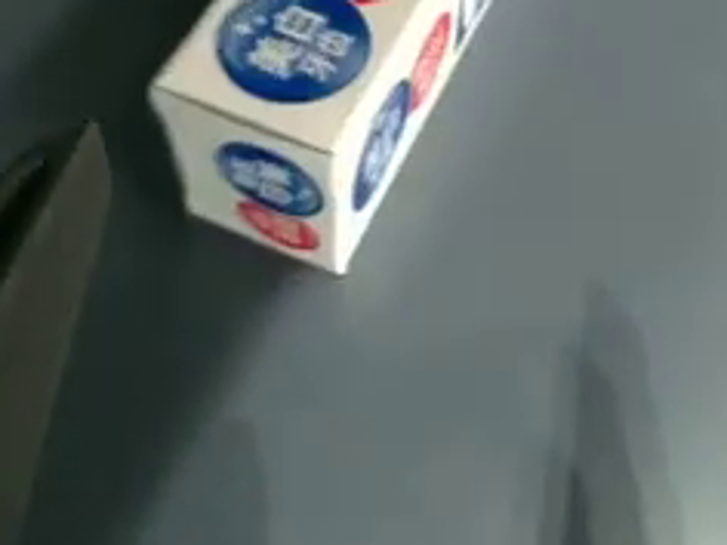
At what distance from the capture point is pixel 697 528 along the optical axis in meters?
0.178

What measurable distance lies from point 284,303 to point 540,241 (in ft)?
0.179

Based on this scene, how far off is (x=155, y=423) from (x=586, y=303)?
0.288ft

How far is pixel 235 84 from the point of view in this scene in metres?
0.180

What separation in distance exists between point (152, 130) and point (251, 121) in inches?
2.43

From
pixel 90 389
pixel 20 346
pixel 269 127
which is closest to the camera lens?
pixel 20 346

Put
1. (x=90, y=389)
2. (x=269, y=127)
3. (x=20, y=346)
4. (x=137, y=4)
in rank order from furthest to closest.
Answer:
(x=137, y=4), (x=90, y=389), (x=269, y=127), (x=20, y=346)

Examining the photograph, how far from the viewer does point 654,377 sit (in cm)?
19.2

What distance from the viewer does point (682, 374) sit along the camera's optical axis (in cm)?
19.1

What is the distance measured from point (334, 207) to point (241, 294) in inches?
1.33

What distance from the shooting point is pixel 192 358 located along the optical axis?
204 mm

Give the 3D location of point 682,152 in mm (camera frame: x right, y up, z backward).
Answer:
(71, 26, -215)

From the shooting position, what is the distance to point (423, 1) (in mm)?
190

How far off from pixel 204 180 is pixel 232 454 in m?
0.054

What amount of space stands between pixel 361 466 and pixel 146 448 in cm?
4.2

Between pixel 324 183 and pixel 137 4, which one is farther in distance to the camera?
pixel 137 4

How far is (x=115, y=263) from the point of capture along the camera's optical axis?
0.709ft

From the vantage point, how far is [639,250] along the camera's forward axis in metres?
0.205

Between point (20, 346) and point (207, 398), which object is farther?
point (207, 398)

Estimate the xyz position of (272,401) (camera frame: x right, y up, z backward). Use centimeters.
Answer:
(-1.7, -2.5, -19.8)

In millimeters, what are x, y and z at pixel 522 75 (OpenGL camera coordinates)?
(38, 46, -230)

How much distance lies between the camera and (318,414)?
0.196m
